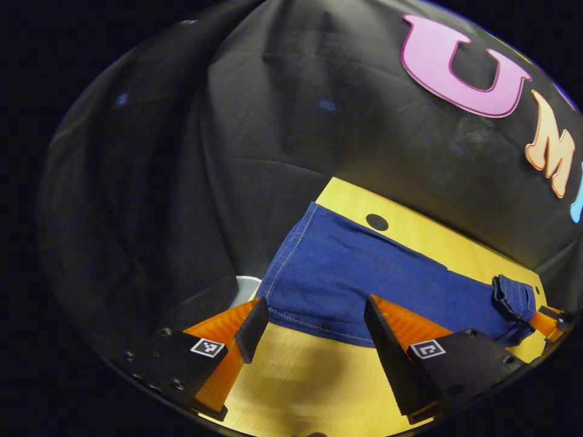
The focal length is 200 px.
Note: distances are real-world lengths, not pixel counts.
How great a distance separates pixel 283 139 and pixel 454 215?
1.523ft

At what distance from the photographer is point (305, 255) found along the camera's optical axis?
0.863 feet

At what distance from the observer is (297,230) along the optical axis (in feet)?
0.98

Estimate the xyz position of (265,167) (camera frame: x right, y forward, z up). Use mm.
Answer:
(-68, 477, 147)

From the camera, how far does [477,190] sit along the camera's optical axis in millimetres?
280

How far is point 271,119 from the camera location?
1.282 feet

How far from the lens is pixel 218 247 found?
59.6cm

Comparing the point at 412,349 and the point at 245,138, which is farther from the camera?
the point at 245,138

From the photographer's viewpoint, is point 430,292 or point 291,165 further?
point 291,165

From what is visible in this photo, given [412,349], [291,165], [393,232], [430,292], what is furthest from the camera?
[291,165]

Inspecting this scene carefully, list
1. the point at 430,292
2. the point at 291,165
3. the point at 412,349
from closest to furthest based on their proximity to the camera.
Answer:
the point at 412,349
the point at 430,292
the point at 291,165

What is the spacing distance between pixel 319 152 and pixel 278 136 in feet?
0.35

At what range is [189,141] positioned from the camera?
0.39 metres

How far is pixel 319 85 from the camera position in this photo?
30.4 centimetres

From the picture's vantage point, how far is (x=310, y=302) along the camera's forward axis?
0.673 feet

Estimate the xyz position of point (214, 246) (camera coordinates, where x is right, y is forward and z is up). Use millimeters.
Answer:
(-247, 582, -97)

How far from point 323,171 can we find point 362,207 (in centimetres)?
14.0

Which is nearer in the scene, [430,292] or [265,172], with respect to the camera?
[430,292]

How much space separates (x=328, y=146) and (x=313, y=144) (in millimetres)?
35

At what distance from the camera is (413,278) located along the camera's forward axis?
0.817ft

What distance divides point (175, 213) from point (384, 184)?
511 mm

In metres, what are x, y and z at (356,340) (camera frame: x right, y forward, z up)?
(0.069, 0.173, -0.159)

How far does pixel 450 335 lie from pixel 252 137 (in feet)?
1.65
